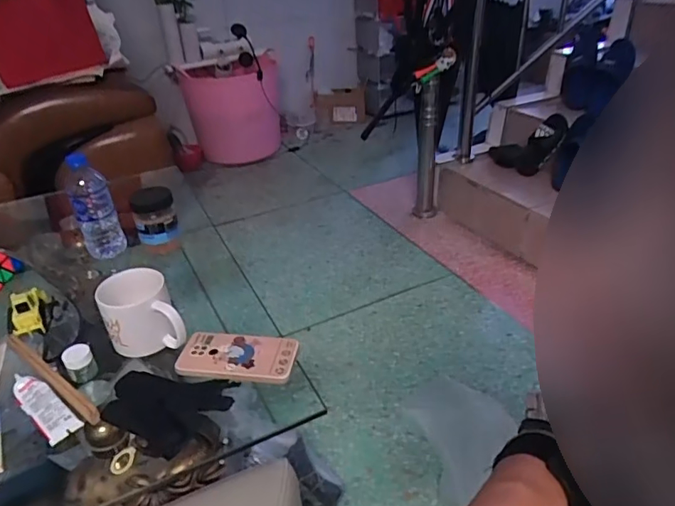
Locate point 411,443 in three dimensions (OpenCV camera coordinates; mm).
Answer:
(154, 397, 1049)

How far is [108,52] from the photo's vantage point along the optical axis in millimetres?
1711

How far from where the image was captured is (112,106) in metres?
1.502

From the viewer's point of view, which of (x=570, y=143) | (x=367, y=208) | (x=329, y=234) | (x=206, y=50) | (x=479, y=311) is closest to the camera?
(x=479, y=311)

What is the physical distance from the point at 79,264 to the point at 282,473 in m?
0.768

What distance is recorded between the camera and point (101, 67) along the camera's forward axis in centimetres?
156.0

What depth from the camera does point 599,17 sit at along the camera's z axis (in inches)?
83.26

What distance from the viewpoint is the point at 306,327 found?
1.417 metres

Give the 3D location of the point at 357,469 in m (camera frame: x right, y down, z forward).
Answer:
(0.040, 0.430, 1.002)

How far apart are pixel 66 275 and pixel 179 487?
66.8 cm

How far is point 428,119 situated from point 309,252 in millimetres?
622

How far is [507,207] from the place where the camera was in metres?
1.613

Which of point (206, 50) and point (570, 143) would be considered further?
point (206, 50)

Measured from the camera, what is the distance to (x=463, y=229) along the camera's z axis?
5.761 ft

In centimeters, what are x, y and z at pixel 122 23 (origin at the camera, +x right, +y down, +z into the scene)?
(-103.5, -110.8, 242.7)

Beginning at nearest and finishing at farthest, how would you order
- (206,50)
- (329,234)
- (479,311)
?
1. (479,311)
2. (329,234)
3. (206,50)

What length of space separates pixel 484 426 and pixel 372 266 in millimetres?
837

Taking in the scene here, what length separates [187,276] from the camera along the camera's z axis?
5.045 feet

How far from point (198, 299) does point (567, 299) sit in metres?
1.101

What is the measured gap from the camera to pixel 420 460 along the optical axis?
3.321 feet

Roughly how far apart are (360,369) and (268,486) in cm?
65.4

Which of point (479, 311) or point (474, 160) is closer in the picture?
point (479, 311)

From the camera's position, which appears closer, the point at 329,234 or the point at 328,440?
the point at 328,440
